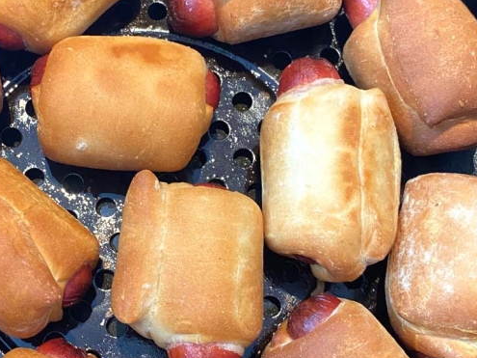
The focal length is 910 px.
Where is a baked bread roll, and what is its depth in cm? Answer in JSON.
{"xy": [330, 172], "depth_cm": 26.6}
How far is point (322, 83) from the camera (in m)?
0.281
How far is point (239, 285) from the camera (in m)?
0.266
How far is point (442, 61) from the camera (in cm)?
27.3
